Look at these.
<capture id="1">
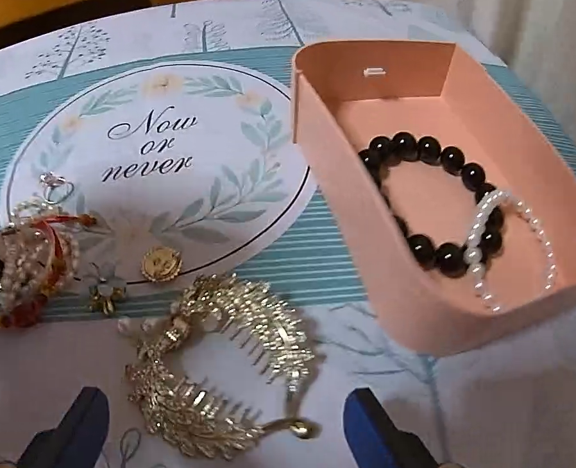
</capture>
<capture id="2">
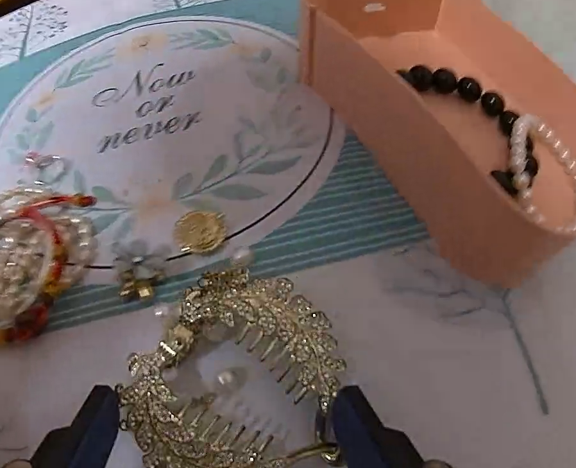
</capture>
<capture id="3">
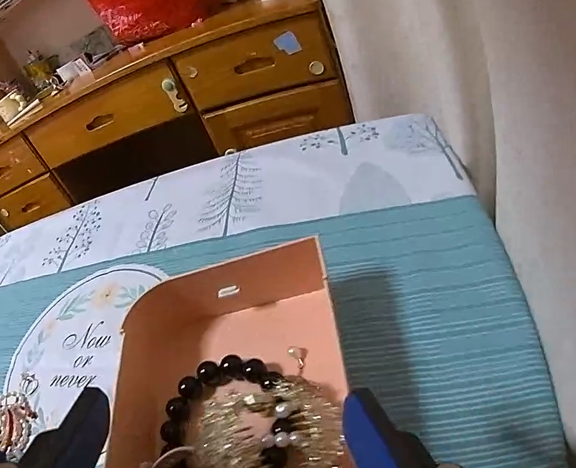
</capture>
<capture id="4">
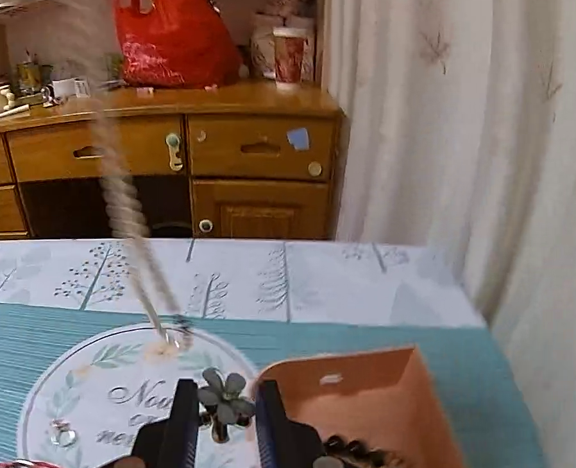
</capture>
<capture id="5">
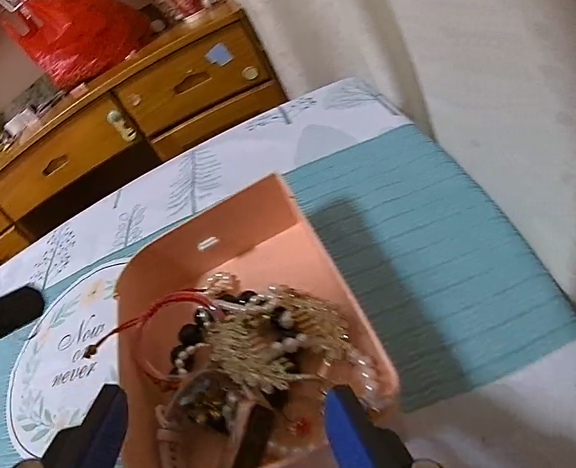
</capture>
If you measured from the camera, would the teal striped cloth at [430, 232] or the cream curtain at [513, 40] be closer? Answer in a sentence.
Pretty sure it's the cream curtain.
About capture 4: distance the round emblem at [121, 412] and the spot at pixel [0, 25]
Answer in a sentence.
It comes to 59.8 inches.
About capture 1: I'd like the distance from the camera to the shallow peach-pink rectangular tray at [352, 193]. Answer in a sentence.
I'd estimate 6.5 inches.
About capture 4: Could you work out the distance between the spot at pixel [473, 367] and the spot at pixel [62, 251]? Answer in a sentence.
I get 19.0 inches.
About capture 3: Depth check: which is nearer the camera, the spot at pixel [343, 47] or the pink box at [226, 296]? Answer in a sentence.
The pink box at [226, 296] is nearer.
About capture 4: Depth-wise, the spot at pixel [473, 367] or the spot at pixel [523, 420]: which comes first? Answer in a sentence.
The nearer one is the spot at pixel [523, 420].
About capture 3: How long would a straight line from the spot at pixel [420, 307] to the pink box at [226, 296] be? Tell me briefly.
Just about 5.0 inches.
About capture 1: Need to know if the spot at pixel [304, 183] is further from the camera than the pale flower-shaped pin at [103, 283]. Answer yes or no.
yes
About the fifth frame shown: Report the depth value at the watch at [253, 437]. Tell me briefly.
Maybe 6.3 inches.
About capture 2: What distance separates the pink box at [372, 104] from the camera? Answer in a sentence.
It's 6.4 inches away.
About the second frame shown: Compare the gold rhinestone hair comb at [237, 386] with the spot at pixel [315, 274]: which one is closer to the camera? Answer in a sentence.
The nearer one is the gold rhinestone hair comb at [237, 386].
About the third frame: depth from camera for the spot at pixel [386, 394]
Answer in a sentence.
It's 7.8 inches away.
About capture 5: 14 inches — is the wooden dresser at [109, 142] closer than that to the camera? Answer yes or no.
no
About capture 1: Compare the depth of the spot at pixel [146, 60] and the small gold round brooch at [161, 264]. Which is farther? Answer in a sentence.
I'd go with the spot at pixel [146, 60].
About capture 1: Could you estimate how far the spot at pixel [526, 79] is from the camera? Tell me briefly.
Estimated at 12.8 inches.
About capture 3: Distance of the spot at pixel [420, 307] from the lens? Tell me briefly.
Maybe 9.2 inches.
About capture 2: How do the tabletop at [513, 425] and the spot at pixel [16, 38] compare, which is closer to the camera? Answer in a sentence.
The nearer one is the tabletop at [513, 425].
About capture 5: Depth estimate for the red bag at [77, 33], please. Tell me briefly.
31.6 inches or so.
